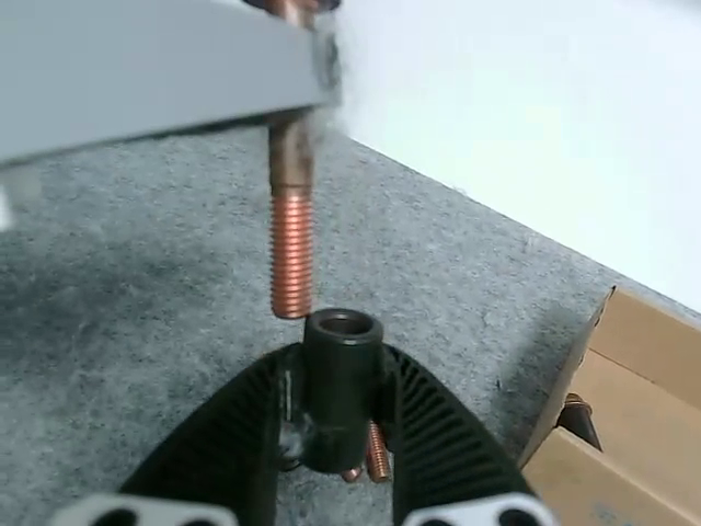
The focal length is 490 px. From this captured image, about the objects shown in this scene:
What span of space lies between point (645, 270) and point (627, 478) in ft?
0.92

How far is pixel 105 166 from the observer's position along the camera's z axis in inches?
14.87

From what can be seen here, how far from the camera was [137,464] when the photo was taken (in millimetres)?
205

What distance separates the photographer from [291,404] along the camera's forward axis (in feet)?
0.35

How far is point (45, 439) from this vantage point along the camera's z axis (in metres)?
0.20

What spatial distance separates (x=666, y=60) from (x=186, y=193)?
36.9 centimetres

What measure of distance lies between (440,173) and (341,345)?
41.4 cm

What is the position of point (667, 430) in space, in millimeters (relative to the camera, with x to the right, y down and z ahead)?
(180, 99, 294)

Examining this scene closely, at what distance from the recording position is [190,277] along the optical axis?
30.2cm

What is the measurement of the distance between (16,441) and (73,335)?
0.06 m

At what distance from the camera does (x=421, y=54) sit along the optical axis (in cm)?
46.1

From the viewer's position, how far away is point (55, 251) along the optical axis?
0.958 feet

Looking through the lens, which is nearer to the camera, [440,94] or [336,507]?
[336,507]

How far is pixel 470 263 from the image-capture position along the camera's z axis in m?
0.39

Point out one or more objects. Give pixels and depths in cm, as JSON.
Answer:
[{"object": "black sleeve", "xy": [341, 378], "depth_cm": 10.8}]

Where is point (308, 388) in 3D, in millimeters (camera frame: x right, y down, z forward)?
(-12, 28, 111)

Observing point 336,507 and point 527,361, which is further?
point 527,361
